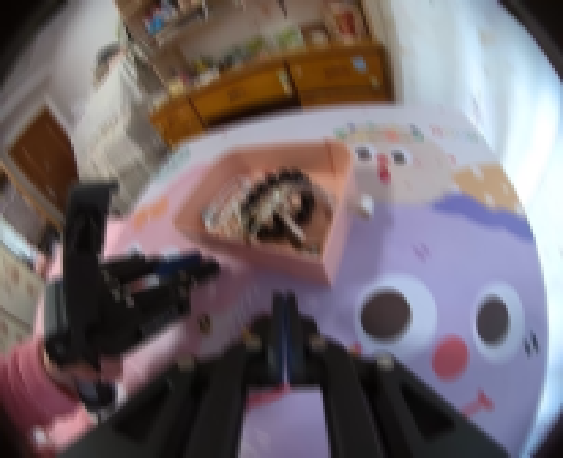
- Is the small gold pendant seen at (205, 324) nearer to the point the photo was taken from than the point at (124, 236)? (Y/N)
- Y.
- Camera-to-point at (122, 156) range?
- Roughly 106.3 cm.
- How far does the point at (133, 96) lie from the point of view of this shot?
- Roughly 83.2 cm.
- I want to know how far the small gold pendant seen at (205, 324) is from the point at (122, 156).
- Roughly 147.6 cm.
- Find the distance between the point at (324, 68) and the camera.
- Roughly 56.0 cm.
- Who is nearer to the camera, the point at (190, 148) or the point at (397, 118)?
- The point at (397, 118).
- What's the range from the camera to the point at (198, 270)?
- Roughly 18.9 cm.
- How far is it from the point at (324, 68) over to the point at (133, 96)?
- Roughly 111.3 cm.
